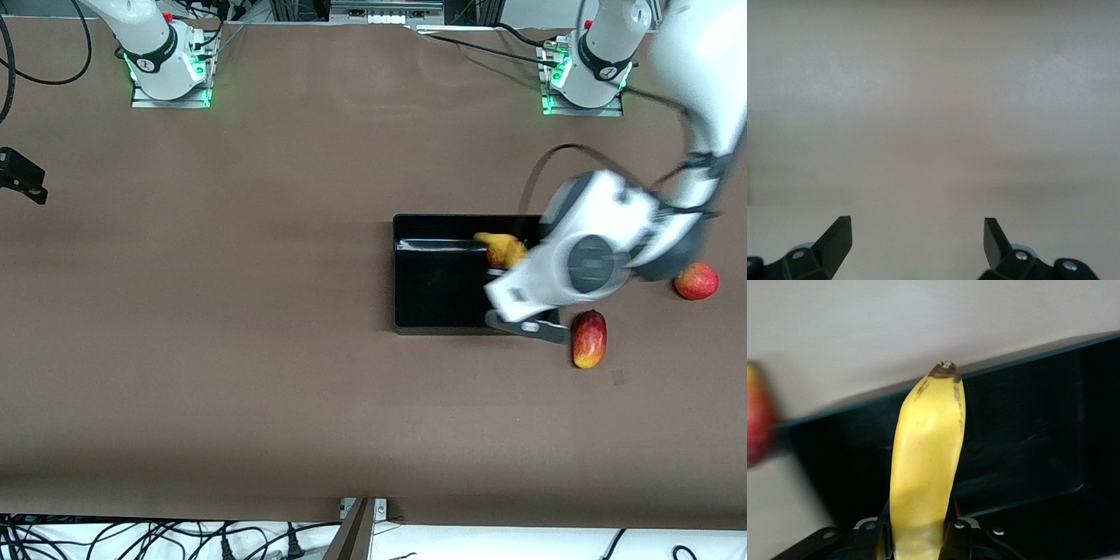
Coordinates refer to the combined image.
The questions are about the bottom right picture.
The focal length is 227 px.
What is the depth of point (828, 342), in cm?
24.7
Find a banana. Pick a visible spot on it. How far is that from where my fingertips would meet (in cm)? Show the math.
Where the fingertips would meet: at (921, 508), depth ≈ 16.4 cm
Banana: at (925, 460), depth ≈ 11.0 cm
Ahead = object depth - fingertip depth = 11.0 - 16.4 = -5.4 cm
Right of the fingertips ≈ 0.6 cm
Down from the fingertips ≈ -4.4 cm
Total distance = √(ahead² + right² + down²) = √((-5.4)² + 0.6² + (-4.4)²) = 7.0 cm
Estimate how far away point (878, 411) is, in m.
0.276
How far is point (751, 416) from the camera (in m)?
0.232
